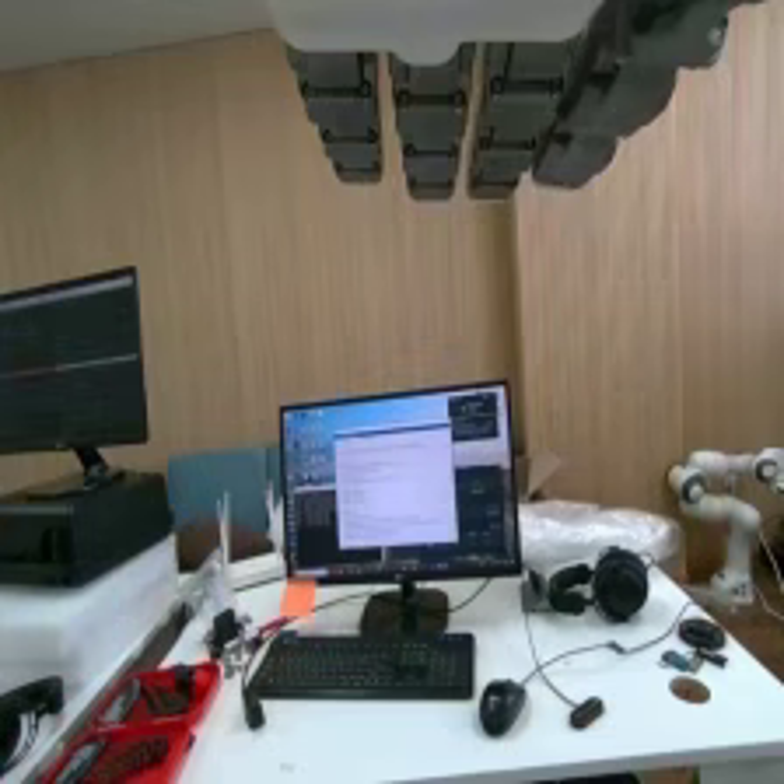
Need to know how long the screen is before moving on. 53.1 cm.
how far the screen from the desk 38.2 cm.
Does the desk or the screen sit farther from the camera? The screen.
